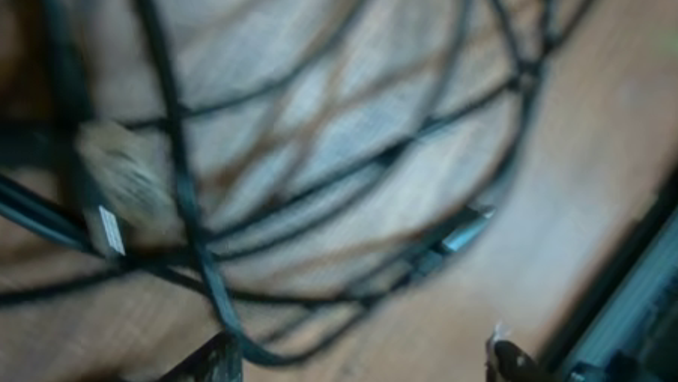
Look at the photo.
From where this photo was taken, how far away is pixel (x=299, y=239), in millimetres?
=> about 173 mm
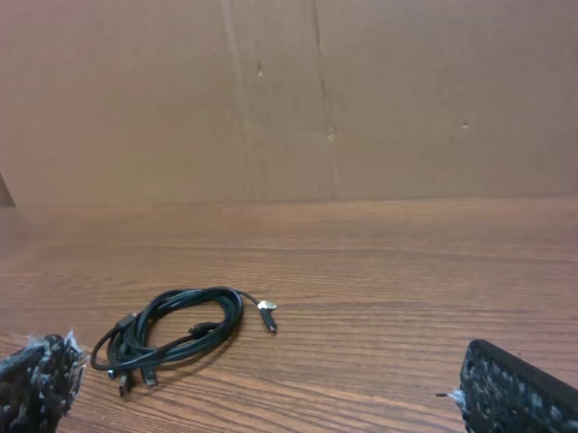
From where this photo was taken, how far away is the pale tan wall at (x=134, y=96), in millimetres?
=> about 695 mm
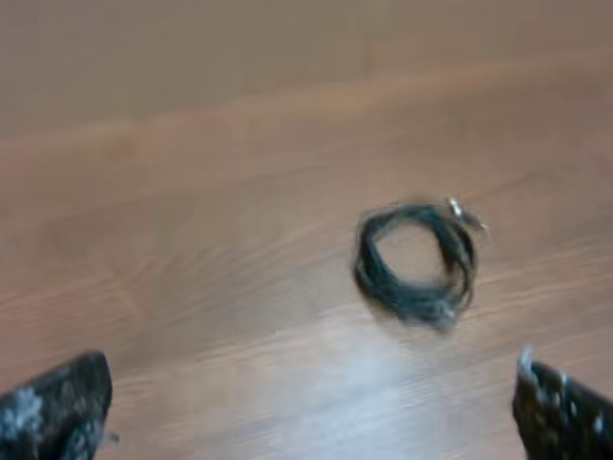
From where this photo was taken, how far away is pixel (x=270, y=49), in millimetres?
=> about 577 mm
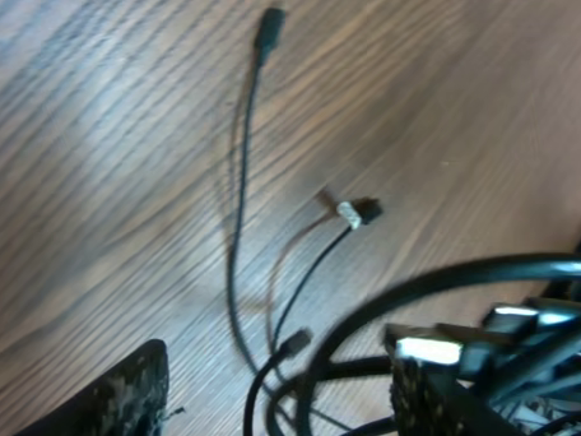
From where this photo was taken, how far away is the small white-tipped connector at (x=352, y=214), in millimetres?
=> about 302 mm
